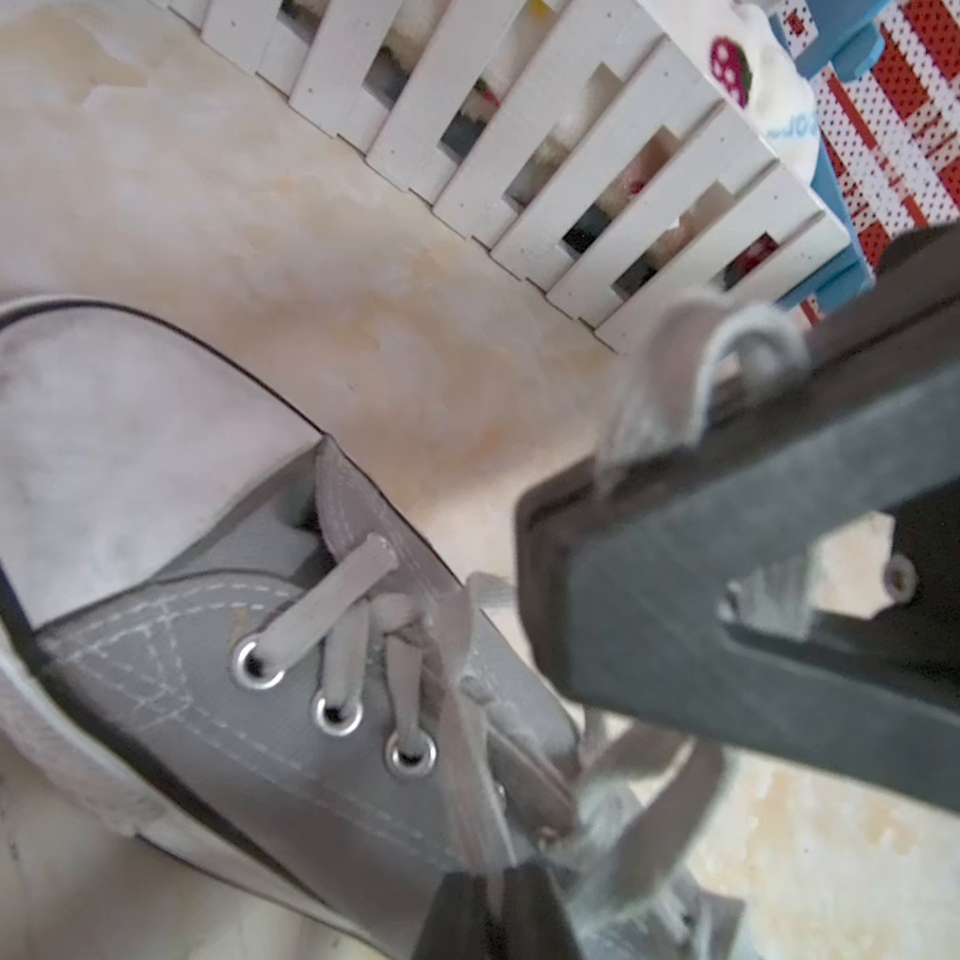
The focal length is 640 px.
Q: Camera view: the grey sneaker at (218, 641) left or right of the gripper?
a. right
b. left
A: b.
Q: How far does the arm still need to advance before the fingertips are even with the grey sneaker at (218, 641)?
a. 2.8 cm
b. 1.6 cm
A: a.
